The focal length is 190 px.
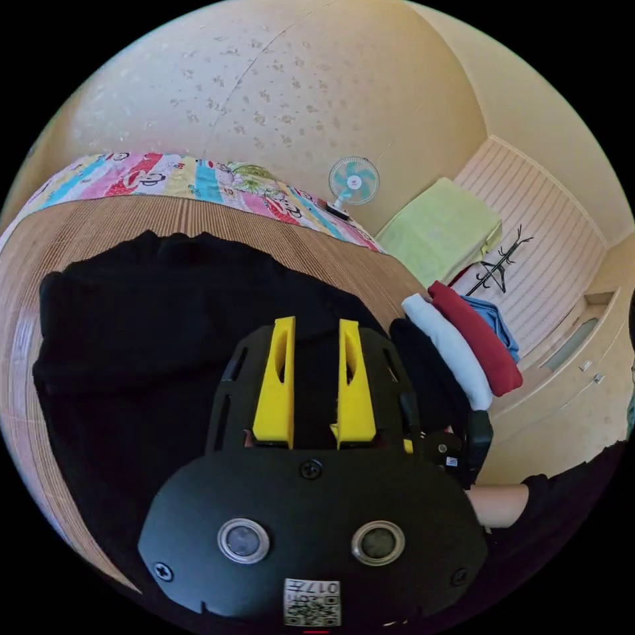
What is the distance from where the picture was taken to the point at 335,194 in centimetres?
126.2

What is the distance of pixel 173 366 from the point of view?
6.45 inches

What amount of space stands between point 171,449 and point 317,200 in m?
1.613

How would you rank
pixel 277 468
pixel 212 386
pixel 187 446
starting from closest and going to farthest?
pixel 277 468, pixel 187 446, pixel 212 386

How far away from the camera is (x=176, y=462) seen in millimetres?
109

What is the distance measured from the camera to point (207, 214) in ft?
1.430

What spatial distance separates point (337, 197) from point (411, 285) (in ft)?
2.950

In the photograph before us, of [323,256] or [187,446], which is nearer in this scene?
[187,446]

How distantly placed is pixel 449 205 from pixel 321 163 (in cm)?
154.2

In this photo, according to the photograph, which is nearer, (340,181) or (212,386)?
(212,386)

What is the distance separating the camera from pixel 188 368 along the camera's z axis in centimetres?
17.4

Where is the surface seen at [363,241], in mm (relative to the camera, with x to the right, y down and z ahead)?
(293, -484, 1120)

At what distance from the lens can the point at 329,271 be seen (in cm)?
57.2

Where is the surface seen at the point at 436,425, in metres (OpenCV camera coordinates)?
(0.262, 0.236, 0.322)

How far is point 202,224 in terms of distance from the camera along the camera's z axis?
390mm

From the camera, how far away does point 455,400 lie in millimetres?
367

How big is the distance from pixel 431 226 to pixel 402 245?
41.5 cm

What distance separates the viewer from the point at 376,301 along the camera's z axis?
23.76 inches

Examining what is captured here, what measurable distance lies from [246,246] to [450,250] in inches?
82.83

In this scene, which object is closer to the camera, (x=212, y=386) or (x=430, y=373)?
(x=212, y=386)

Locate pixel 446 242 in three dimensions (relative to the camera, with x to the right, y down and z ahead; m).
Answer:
(1.396, -0.830, 1.668)

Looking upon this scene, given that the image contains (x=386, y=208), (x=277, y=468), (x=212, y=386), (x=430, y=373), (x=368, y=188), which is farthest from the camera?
(x=386, y=208)

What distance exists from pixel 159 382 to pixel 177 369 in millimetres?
25
